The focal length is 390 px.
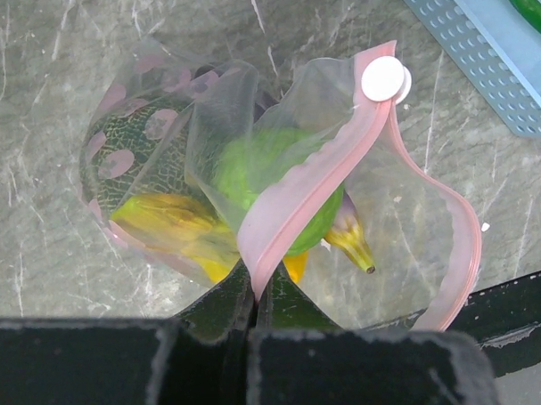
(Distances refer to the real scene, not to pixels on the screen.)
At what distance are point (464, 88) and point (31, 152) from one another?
0.433m

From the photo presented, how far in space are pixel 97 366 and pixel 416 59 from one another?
1.341 ft

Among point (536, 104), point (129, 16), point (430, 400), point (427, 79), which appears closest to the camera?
point (430, 400)

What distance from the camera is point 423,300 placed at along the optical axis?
1.402 feet

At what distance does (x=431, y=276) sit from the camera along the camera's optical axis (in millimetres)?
421

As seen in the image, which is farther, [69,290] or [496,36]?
[69,290]

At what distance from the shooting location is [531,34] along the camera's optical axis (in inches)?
14.66

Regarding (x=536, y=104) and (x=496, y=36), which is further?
(x=496, y=36)

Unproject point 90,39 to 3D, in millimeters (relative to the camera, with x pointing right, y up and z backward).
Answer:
(-166, 150, -359)

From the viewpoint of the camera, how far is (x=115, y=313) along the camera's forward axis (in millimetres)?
413

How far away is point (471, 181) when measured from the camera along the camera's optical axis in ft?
1.321

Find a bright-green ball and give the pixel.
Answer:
(269, 170)

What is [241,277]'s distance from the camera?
0.108 m

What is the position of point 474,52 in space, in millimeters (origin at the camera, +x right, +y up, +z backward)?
(176, 129, -327)

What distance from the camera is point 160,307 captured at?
16.32 inches

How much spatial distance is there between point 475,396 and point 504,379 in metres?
0.536

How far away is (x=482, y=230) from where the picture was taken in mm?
415

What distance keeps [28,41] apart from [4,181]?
0.442ft

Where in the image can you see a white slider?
(383,78)
